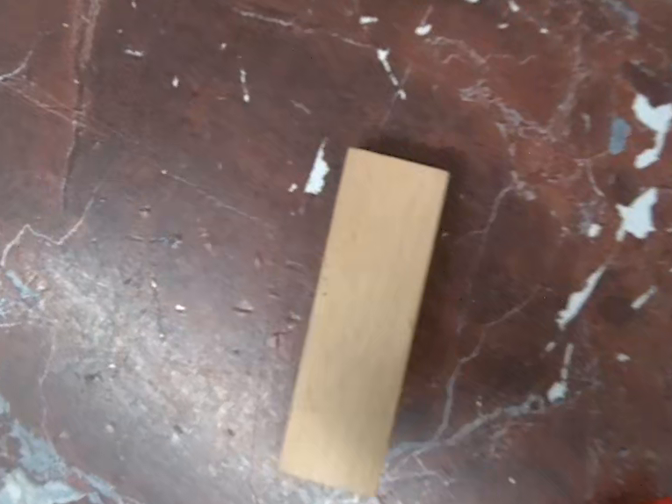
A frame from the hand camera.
- Could you estimate how far pixel column 610, row 317 is from the camera (millimeters)?
- 151 mm
- Let me know the depth of pixel column 271, row 286. (in millimeters)
- 161 mm
- Find out if pixel column 502, row 237 is farther than 120 mm from the camera
(Y/N)
- Y
- Estimate the distance from the camera to pixel column 115, row 103. (in millimeters)
- 161 mm
- distance from camera to pixel column 275, row 347 (millimeters)?
- 162 mm
- How much distance separates the camera from pixel column 535, row 417 (millimeters)?
- 155 mm
- So how far is pixel column 535, row 417 from pixel column 115, row 103 (millimeters)?
- 136 mm
- is pixel column 351, row 6 closer than 400 mm to the camera
(Y/N)
- Y
